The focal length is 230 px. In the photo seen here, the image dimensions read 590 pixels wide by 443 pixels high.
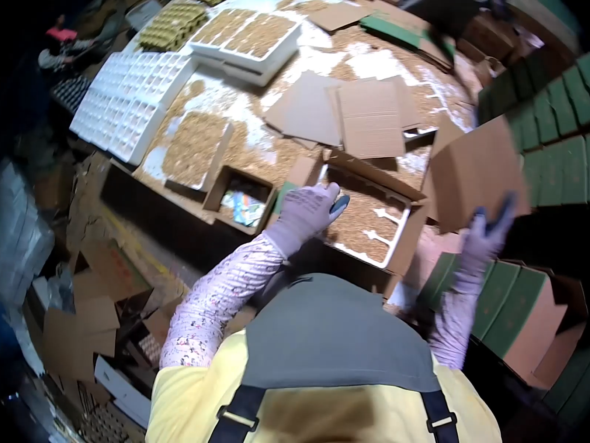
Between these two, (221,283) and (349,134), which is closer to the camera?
(221,283)

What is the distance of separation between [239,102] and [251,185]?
317 mm

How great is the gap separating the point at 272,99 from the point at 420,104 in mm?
506

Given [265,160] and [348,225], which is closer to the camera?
[348,225]

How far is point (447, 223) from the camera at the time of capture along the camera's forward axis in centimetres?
39.5

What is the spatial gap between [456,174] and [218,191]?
23.33 inches

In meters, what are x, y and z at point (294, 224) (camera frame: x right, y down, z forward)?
(-0.001, 0.005, 0.374)

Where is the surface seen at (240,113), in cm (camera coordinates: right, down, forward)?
(-18.7, -37.0, 69.8)

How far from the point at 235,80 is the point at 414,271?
36.46 inches

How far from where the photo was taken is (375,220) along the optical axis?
522mm

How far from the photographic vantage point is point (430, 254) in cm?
66.5

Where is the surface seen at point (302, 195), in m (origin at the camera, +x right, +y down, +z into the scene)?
(0.012, -0.043, 0.377)

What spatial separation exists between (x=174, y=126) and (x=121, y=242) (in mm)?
1256

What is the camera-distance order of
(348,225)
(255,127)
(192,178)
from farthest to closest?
(255,127)
(192,178)
(348,225)

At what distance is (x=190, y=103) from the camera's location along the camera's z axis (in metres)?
0.706

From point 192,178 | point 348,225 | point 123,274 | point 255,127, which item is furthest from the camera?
point 123,274

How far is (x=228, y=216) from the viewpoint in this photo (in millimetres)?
668

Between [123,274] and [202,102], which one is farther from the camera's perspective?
[123,274]

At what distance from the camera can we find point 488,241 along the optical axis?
0.865 ft

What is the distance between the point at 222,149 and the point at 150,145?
0.325 meters

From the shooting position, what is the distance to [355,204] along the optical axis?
1.748ft

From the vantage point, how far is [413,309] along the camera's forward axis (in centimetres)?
66.0

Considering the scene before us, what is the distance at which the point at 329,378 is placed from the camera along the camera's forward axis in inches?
7.36
